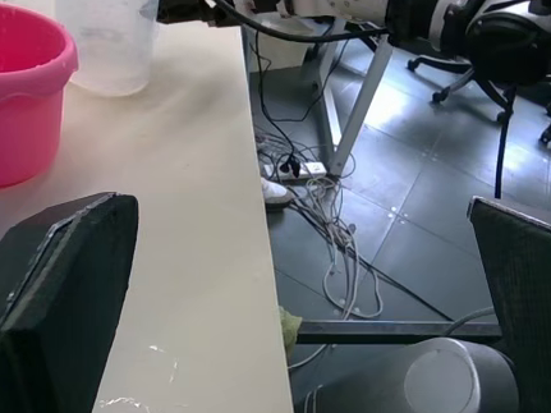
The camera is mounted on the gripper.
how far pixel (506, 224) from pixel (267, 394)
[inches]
8.5 in.
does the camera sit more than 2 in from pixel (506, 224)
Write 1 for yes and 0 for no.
1
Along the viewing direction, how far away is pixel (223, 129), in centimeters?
45.2 cm.
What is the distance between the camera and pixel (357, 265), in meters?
1.363 m.
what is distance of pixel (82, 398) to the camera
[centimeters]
7.4 cm.
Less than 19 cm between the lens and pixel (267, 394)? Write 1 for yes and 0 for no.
0
